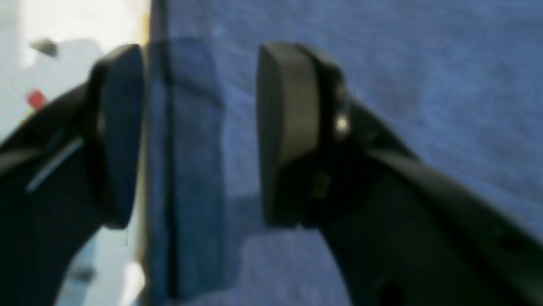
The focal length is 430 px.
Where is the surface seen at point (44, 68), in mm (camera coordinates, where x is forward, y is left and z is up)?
(135, 77, 28)

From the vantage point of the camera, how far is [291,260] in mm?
160

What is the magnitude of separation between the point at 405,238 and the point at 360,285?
0.020m

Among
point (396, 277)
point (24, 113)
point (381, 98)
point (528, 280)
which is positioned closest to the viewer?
point (528, 280)

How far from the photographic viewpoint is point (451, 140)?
0.620 ft

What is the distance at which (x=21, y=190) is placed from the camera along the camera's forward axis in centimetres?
6.7

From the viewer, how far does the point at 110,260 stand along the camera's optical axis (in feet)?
0.455

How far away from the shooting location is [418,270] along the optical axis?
7.2 cm

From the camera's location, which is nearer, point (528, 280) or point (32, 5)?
point (528, 280)

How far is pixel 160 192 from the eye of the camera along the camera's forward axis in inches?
5.74

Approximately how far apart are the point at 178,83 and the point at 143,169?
0.033 m

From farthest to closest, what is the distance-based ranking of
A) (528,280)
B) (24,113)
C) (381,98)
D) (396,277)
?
(381,98) > (24,113) > (396,277) > (528,280)

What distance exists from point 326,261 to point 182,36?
0.097m

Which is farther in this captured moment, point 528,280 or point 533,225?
point 533,225

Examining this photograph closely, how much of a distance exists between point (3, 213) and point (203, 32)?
10.9 cm

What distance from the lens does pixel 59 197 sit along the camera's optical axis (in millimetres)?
79

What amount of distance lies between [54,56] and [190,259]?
8.4cm

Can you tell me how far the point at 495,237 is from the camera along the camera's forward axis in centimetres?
6.4

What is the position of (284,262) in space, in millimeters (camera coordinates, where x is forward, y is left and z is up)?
(159, -3, -38)

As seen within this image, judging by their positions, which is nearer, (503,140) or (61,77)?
(61,77)

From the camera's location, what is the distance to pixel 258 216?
0.515ft

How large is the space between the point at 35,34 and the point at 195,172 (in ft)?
0.241

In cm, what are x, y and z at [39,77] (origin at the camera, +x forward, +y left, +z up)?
(13.4, 7.8, 2.5)
